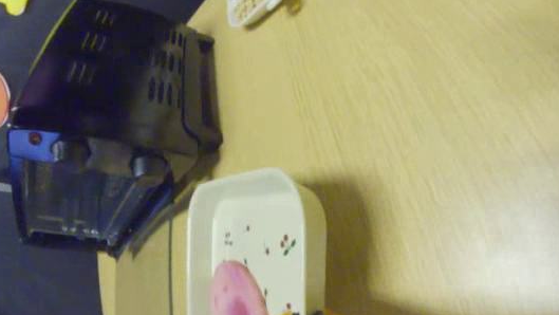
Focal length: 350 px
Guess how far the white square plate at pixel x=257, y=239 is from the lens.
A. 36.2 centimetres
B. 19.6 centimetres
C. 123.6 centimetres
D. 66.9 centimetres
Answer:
B. 19.6 centimetres
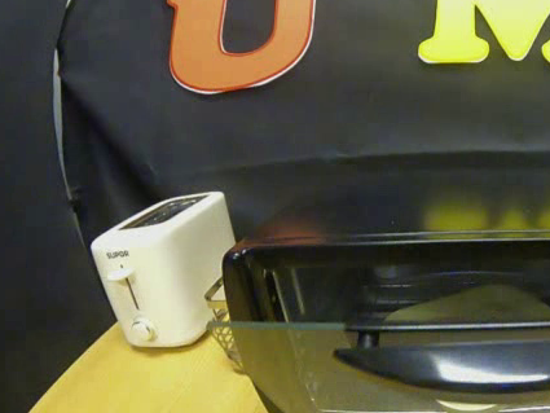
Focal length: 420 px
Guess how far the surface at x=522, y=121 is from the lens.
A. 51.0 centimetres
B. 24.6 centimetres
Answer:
A. 51.0 centimetres
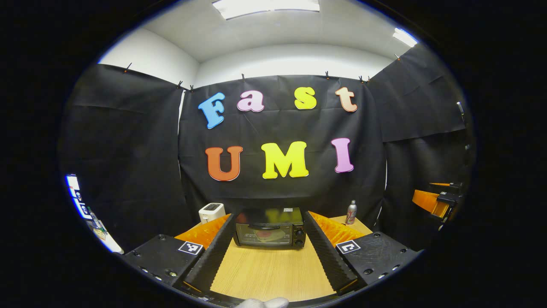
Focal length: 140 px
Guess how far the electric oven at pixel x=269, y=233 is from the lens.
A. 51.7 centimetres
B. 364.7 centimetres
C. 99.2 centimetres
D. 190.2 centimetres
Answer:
A. 51.7 centimetres
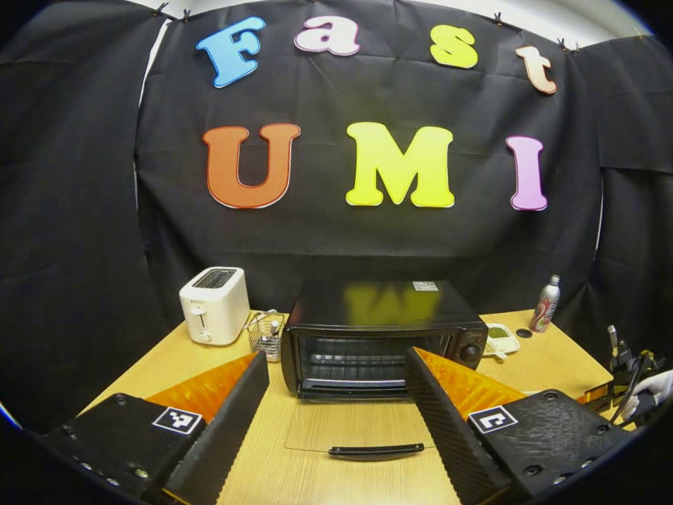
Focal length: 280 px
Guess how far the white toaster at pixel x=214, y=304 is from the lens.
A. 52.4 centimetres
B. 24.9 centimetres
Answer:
A. 52.4 centimetres
